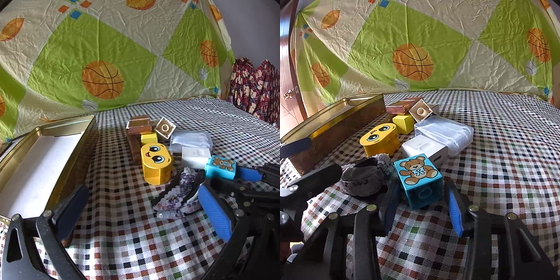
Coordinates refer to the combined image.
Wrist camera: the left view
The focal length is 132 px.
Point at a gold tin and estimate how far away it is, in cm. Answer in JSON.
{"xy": [39, 138], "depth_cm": 29.3}
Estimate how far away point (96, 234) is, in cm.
10.7
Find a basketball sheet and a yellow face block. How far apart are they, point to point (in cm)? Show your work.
Basketball sheet: pixel (103, 80), depth: about 42.3 cm
Yellow face block: pixel (157, 164), depth: about 16.3 cm
Difference across the image: about 31.1 cm
Depth difference = 42.3 - 16.3 = 26.0 cm
Total distance = sqrt(difference across the image^2 + depth difference^2) = sqrt(31.1^2 + 26.0^2) = 40.5 cm
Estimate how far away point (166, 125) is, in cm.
24.3
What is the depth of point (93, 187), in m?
0.169
